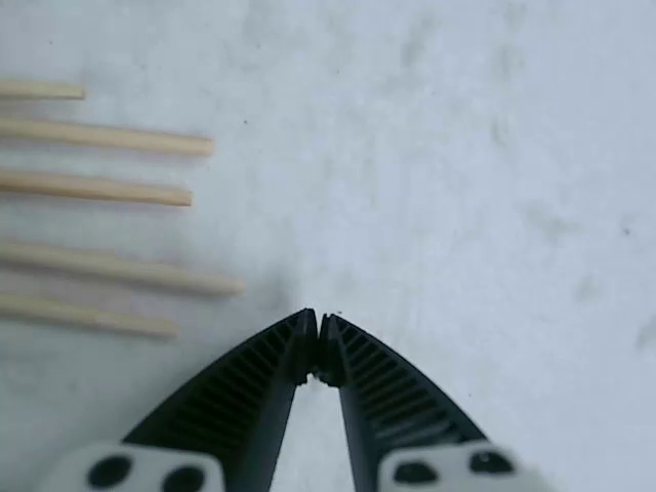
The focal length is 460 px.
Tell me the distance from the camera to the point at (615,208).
~7 in.

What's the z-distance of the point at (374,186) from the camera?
~6 in.

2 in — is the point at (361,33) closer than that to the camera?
No.

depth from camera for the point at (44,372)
~5 in.

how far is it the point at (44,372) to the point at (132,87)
~3 in.

